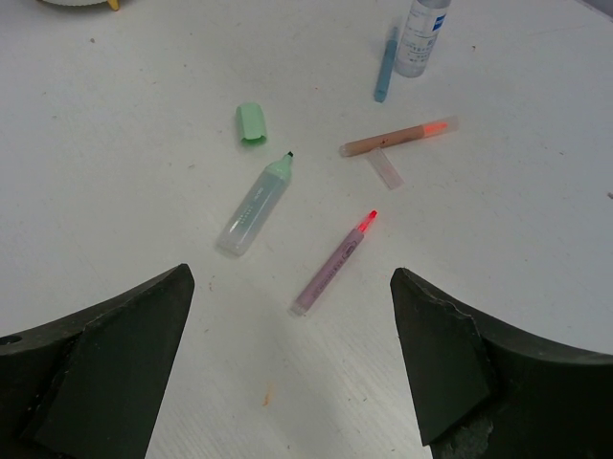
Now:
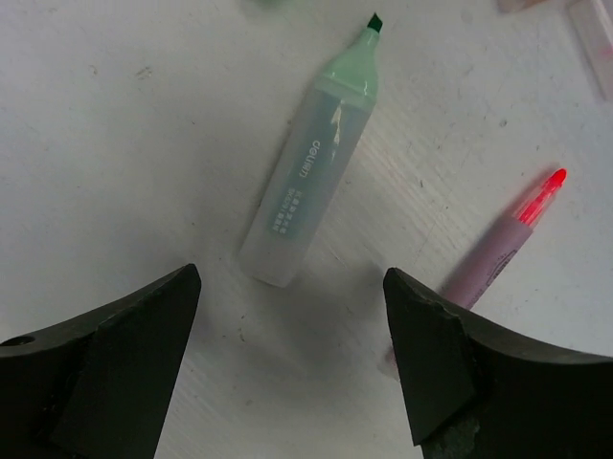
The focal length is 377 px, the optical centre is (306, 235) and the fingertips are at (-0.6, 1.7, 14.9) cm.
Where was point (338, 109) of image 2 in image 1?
[273, 178]
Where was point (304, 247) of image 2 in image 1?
[252, 236]
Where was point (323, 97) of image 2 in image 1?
[267, 173]
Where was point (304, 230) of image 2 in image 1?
[252, 226]
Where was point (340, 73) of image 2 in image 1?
[275, 166]
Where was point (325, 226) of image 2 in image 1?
[263, 232]
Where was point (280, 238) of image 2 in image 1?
[240, 226]
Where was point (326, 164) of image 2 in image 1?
[265, 199]
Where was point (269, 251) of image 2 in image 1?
[234, 233]
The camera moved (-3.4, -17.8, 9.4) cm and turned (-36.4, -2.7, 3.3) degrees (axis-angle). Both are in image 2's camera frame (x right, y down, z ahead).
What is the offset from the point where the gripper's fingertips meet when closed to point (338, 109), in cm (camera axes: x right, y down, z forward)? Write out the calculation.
In image 1: (273, 178)
Lens distortion: small
Corrected for the turn = (273, 178) rotated by (36.4, 2.7, -3.3) degrees = (269, -138)
Disparity in y = -138 - 109 = -247 px
Pixels from centre = -138 - 235 = -373 px
Depth = (focal length · move down - pixels from centre · move ahead) / disparity = (377 · (-17.8) - (-373) · 9.4) / (-247) = (-6710.6 - (-3506.2)) / (-247) = -3204.4 / (-247) = 13.0 cm
Right of the camera = (x - centre x) · depth / focal length = (338 - 306) · 13.0 / 377 = 1.1 cm
Down from the camera = (y - centre y) · depth / focal length = (109 - 235) · 13.0 / 377 = -4.3 cm
Offset = (right, down, depth) - fingertips = (1.1, -4.3, 13.0) - (-0.6, 1.7, 14.9) = (1.7, -6.0, -1.9) cm
Between the fingers? no
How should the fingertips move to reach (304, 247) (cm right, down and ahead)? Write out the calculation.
In image 1: (252, 236)
Lens distortion: small
Corrected for the turn = (252, 236) rotated by (36.4, 2.7, -3.3) degrees = (252, -36)
Disparity in y = -36 - 247 = -283 px
Pixels from centre = -36 - 235 = -271 px
Depth = (focal length · move down - pixels from centre · move ahead) / disparity = (377 · (-17.8) - (-271) · 9.4) / (-283) = (-6710.6 - (-2547.4)) / (-283) = -4163.2 / (-283) = 14.7 cm
Right of the camera = (x - centre x) · depth / focal length = (304 - 306) · 14.7 / 377 = -0.1 cm
Down from the camera = (y - centre y) · depth / focal length = (247 - 235) · 14.7 / 377 = 0.5 cm
Offset = (right, down, depth) - fingertips = (-0.1, 0.5, 14.7) - (-0.6, 1.7, 14.9) = (0.5, -1.2, -0.2) cm
Between the fingers? maybe
